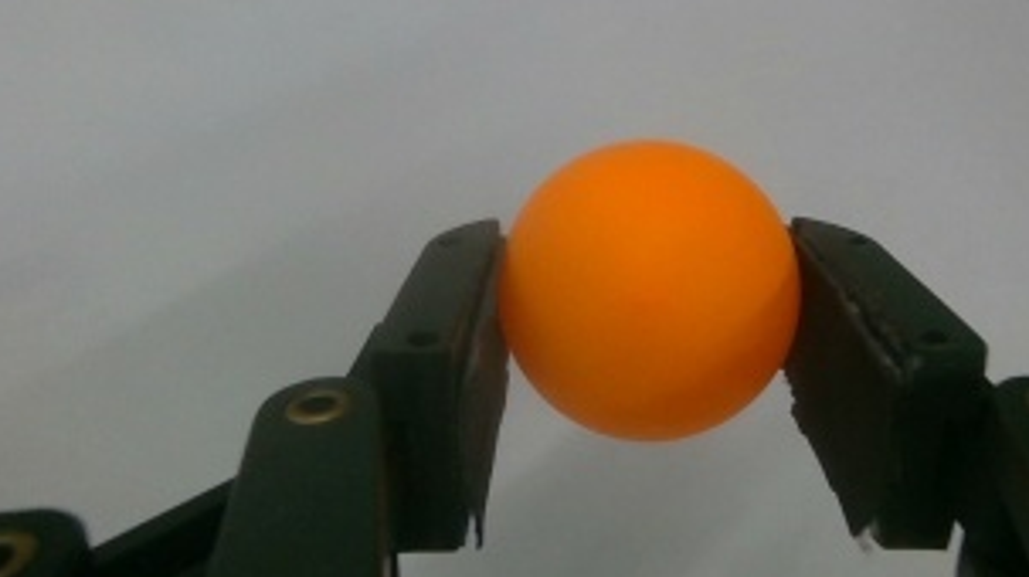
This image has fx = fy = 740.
> Check whether the width of the orange ball is under 2.1 centimeters.
No.
> Find the depth of the orange ball. Roughly is fine.
Depth: 7 centimeters.
